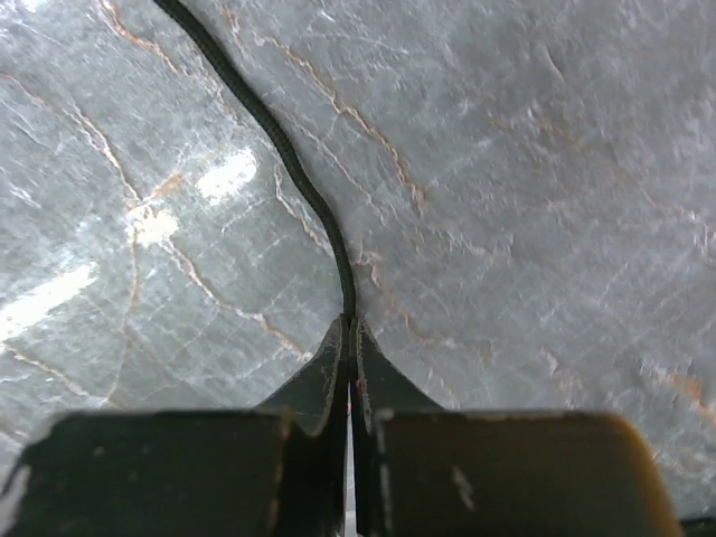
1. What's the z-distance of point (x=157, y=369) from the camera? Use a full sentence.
From the viewpoint of this photo, point (x=157, y=369) is 6.2 in away.
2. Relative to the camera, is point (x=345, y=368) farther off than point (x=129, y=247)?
No
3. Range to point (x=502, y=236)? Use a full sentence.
The range from the camera to point (x=502, y=236) is 5.5 in.
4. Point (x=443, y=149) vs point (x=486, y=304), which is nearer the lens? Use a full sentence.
Comparing how far point (x=443, y=149) and point (x=486, y=304) are from the camera, the nearer is point (x=443, y=149).
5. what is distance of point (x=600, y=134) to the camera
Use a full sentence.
The depth of point (x=600, y=134) is 5.0 in.
